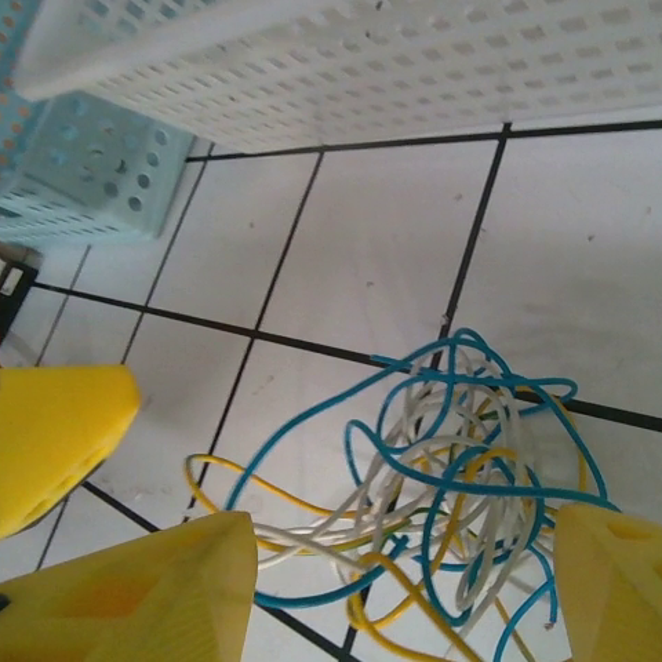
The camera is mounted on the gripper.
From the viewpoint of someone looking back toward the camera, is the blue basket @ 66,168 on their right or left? right
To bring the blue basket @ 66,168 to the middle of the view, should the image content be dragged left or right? right
